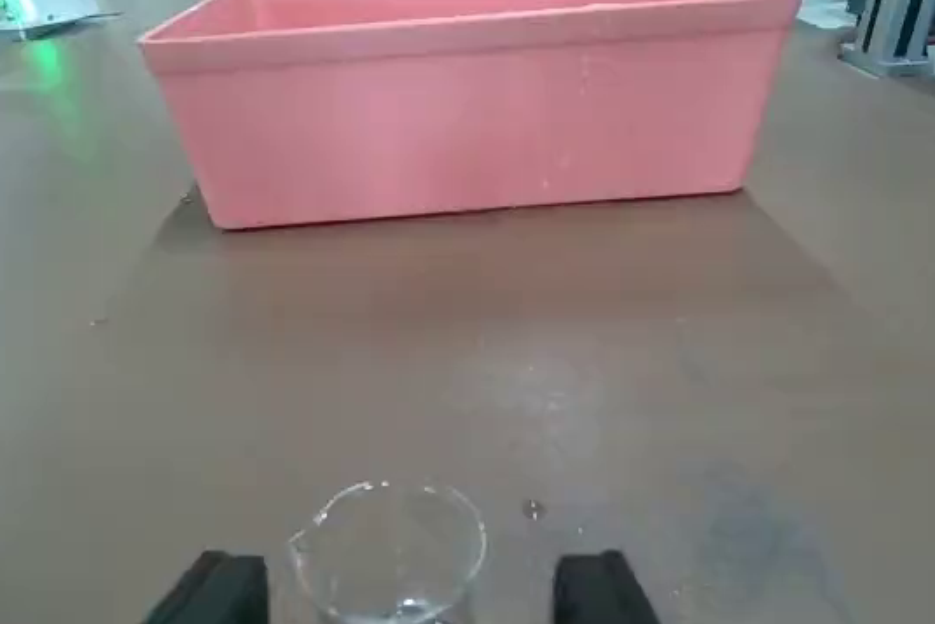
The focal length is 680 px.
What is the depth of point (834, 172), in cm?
39.7
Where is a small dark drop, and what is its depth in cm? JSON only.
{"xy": [532, 509], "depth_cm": 20.5}
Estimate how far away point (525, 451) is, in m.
0.23
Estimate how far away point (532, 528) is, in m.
0.20
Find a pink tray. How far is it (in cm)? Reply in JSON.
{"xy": [470, 121], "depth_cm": 34.3}
